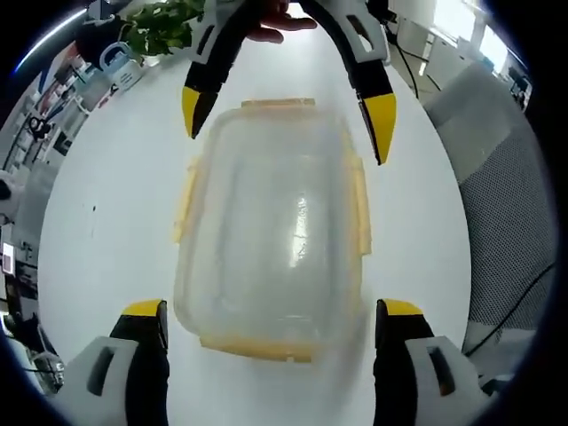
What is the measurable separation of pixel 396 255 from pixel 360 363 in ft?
0.366

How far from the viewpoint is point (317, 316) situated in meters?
0.145

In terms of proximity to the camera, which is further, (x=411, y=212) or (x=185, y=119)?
(x=411, y=212)

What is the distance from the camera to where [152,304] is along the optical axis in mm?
77

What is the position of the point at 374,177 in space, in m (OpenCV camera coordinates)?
(0.101, -0.041, 0.183)

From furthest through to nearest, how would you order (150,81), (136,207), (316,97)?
(150,81) → (316,97) → (136,207)

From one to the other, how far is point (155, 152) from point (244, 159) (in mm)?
160

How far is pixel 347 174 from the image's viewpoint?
7.37 inches

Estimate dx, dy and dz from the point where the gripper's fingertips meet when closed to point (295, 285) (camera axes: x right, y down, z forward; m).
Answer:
(0.015, 0.011, 0.032)

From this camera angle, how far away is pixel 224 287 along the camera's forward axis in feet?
0.532

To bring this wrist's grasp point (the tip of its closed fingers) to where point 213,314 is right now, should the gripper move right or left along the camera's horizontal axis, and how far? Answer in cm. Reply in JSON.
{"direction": "left", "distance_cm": 6.1}

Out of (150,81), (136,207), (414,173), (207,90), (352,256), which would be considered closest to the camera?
(207,90)

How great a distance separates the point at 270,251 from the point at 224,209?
0.064m

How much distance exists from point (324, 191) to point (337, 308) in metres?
0.112

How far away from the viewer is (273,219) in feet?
0.587

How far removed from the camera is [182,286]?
16.5 cm

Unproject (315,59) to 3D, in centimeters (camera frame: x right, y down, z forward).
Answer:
(7.2, -32.0, 28.2)

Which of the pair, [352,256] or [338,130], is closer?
[352,256]

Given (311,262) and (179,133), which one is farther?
(179,133)

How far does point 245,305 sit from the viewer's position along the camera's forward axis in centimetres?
15.5

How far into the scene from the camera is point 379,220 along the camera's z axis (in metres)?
0.167

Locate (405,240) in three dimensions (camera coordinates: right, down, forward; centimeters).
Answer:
(12.5, 2.6, 15.7)

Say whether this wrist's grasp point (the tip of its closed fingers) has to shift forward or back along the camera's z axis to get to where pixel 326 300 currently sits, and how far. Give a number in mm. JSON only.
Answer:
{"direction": "forward", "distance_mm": 25}

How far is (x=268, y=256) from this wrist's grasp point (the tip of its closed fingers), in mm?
47

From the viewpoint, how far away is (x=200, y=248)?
177 mm

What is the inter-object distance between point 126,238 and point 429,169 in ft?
1.349

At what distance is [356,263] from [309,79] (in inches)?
11.34
